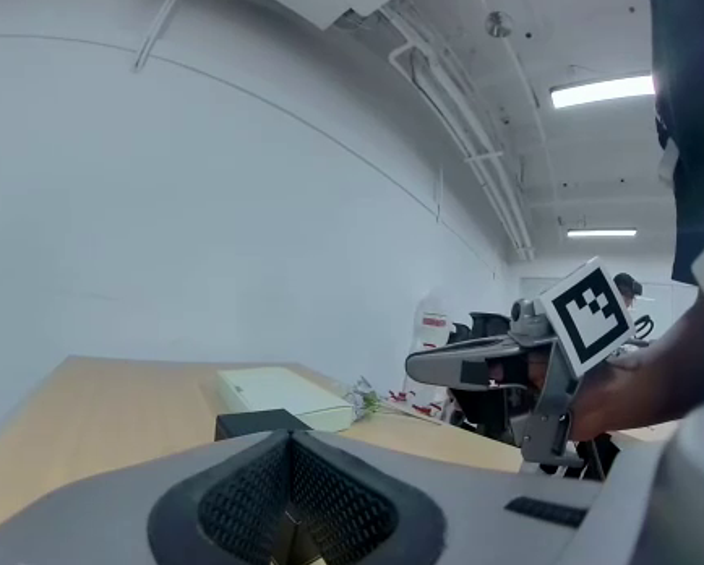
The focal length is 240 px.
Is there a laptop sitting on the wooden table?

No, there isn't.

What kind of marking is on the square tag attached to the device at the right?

A black-and-white fiducial marker pattern

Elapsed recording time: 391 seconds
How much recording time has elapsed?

The elapsed recording time is 391 seconds.

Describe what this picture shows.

A wide-angle view from a gripper shows a light wooden table with a pale box and a small plant-like bunch on it, while a person's arm at the right holds another gripper-like device with a square marker in a white-walled room.

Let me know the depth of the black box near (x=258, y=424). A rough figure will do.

30 centimetres

